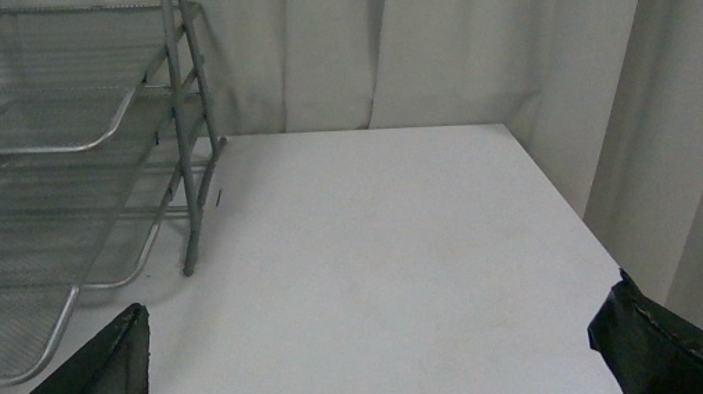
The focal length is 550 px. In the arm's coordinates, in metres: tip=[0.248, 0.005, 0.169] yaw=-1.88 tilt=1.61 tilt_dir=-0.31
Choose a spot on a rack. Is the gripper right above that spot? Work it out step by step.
Rack: pixel (176, 93)
Going straight down, the gripper lands: below the image
Offset right in the image ≈ -0.136 m
Offset up in the image ≈ 0.417 m
Image right, in the arm's axes = (cos(yaw), sin(yaw)) = (cos(-1.88), sin(-1.88)) = (-0.304, -0.953)
Image up, in the arm's axes = (-sin(yaw), cos(yaw)) = (0.953, -0.304)
Move = offset right * image right + offset up * image up = -0.136 * (-0.304, -0.953) + 0.417 * (0.953, -0.304) = (0.439, 0.003) m
Goal = tip + move = (0.248, 0.005) + (0.439, 0.003) = (0.687, 0.008) m
Length of the move = sqrt(0.439^2 + 0.003^2) = 0.439 m
Lined up (within 0.02 m)? 0.439 >= 0.02, so no
